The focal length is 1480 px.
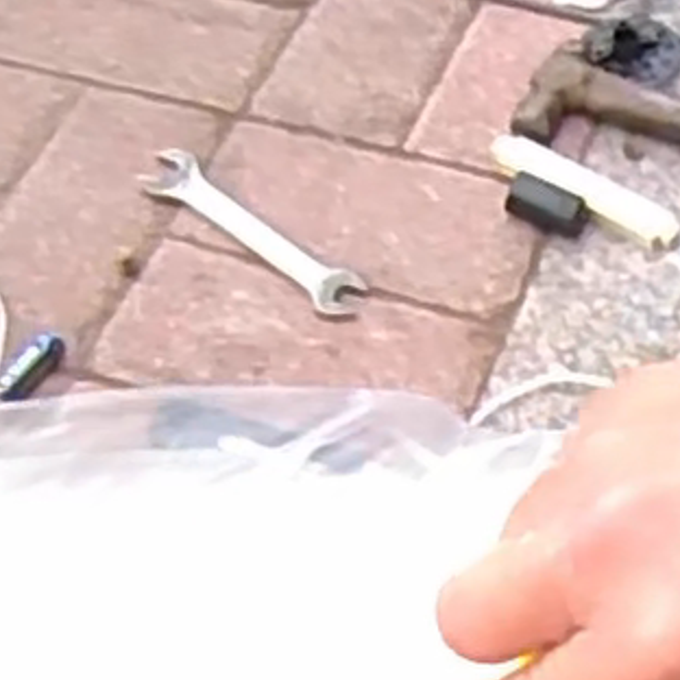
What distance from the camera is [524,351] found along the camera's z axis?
74.4 cm

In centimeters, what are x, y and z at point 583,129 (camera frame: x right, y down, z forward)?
(13.6, -11.7, 82.5)

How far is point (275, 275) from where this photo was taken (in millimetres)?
774

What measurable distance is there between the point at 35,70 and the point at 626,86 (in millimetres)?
343

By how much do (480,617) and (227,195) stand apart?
1.735 feet

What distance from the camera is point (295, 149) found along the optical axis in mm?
830

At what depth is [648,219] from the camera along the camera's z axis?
78.2cm

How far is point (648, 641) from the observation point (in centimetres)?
27.2

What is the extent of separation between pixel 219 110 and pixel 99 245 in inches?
4.62

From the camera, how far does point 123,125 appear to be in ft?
2.783

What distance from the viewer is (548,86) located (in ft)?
2.706

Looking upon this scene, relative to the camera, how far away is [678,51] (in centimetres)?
86.9

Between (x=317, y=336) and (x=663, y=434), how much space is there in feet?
1.520

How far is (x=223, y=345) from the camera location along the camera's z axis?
74.7 centimetres

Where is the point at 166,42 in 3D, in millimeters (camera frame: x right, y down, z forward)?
(-104, -178, 891)

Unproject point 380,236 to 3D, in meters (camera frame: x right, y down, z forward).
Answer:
(0.021, -0.055, 0.783)

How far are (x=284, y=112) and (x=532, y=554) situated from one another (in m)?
0.586
